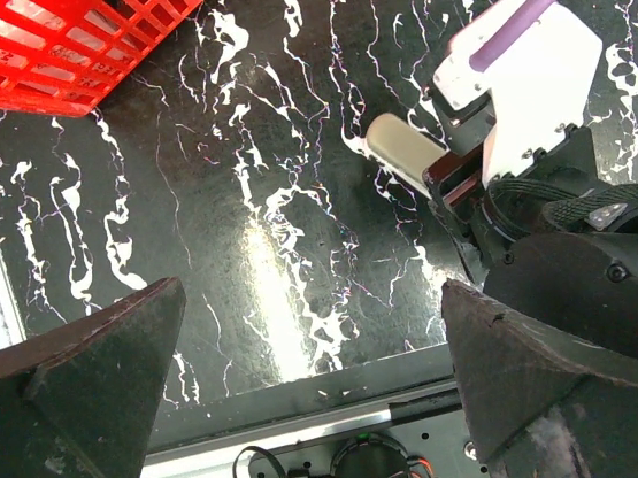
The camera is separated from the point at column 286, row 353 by 14.9 inches.
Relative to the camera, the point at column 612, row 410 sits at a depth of 2.6 inches.
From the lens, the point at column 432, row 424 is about 14.8 inches away.
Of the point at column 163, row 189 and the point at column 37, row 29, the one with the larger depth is the point at column 163, row 189.
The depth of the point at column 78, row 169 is 14.5 inches.
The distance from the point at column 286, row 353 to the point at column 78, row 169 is 9.1 inches.
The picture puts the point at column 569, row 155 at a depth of 8.8 inches.
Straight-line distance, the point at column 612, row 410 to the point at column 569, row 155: 7.5 inches.
